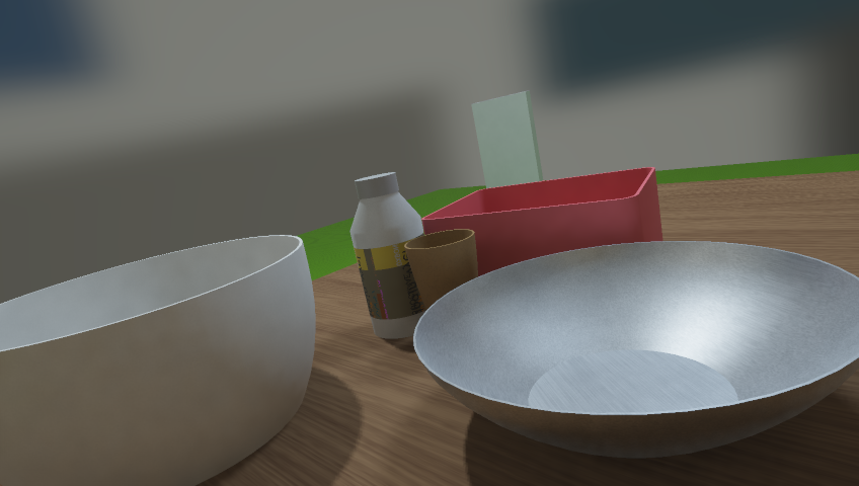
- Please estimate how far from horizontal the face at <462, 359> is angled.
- 45 deg
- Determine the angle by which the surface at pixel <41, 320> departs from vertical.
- 3 deg
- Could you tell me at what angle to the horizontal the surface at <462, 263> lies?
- 84 deg
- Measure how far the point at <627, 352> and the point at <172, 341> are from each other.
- 22.3cm
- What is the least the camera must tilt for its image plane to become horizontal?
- 78 deg
